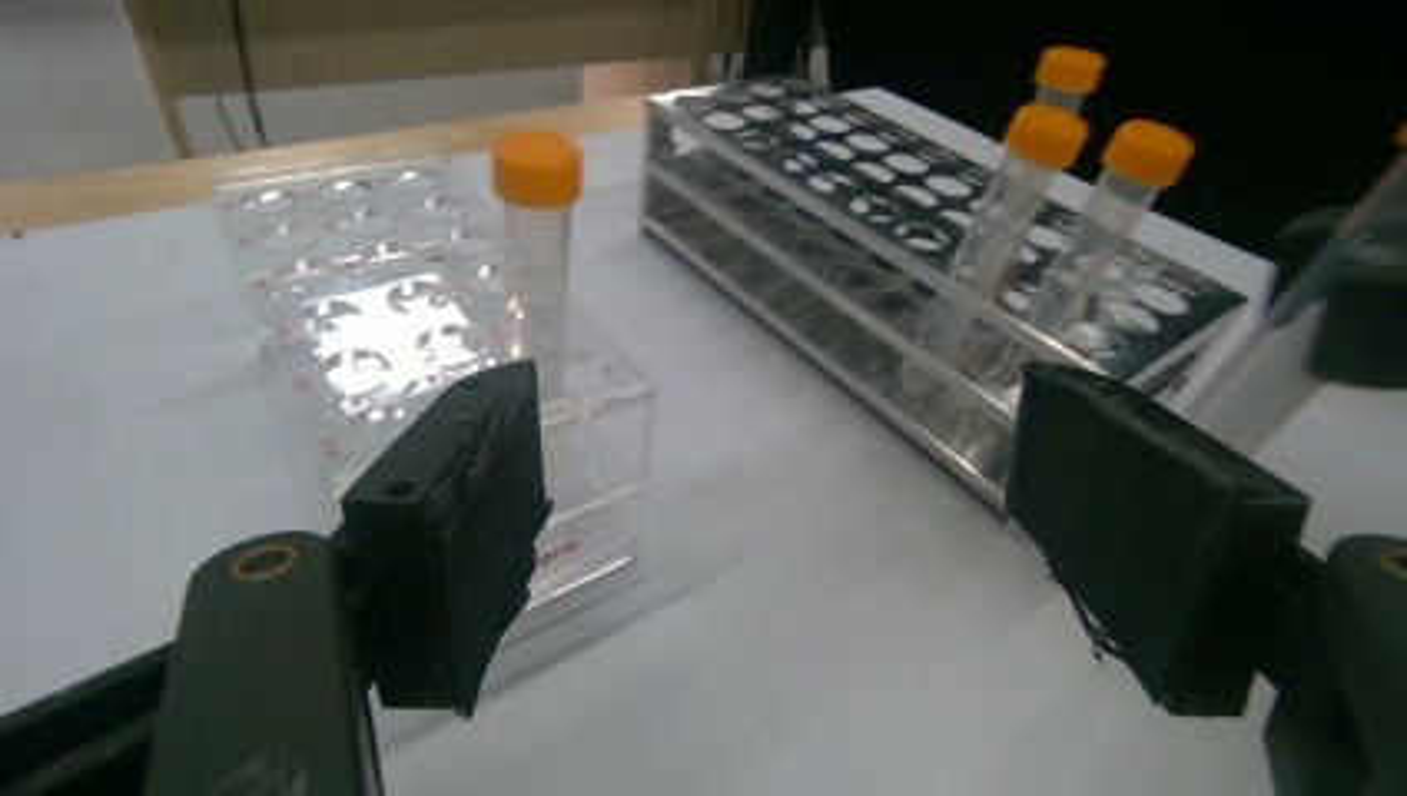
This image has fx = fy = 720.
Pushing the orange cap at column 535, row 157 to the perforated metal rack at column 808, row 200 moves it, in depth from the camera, farther
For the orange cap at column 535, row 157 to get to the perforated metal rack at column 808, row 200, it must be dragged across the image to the right.
